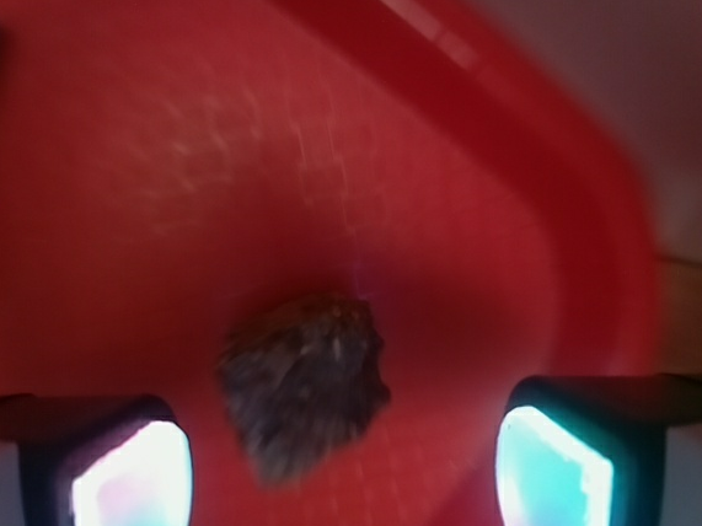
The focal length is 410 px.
So how far away from us is pixel x=57, y=97 in this picture? Report lengths in millimetres.
=> 75 mm
I'd like to know the distance between the red tray at x=201, y=182 and pixel x=231, y=293. Report lengths in millimetres.
=> 26 mm
Between pixel x=57, y=97 and pixel x=207, y=342, what's the distance? Report lengths in millimetres.
=> 59 mm
What depth would a depth sensor at the camera report for pixel x=35, y=314? Report lengths in millimetres.
=> 76 mm
I need the actual distance from pixel x=156, y=216 to pixel x=349, y=214, not the on-screen one. Report lengths in millimetres.
=> 44 mm
Can you estimate how far pixel x=35, y=314 is from pixel x=74, y=91? Report lengths in millimetres.
=> 46 mm
i need the depth for the red tray at x=201, y=182
Report lengths in millimetres.
=> 88 mm
